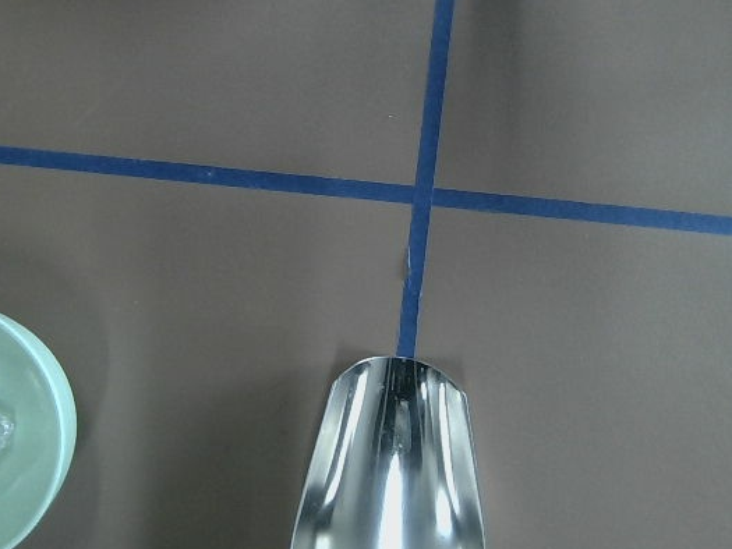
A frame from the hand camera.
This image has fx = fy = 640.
Q1. i need the depth for the metal scoop at (386, 514)
(Unit: m) Number only.
A1. 0.326

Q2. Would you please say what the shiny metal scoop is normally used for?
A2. It is normally used for scooping up and moving loose material.

Q3. Distance of the point at (25, 297) from camera < 0.6 metres? (yes/no)
A3. Yes

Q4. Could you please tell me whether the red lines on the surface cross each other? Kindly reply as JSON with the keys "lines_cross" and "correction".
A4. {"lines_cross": true, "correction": "The lines are blue, not red."}

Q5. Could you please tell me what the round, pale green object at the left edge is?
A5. A bowl

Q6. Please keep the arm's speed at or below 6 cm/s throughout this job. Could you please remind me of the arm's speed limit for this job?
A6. 6 cm/s

Q7. Give the depth of the point at (506, 382) relative to the camera. (Unit: m) Number only.
A7. 0.352

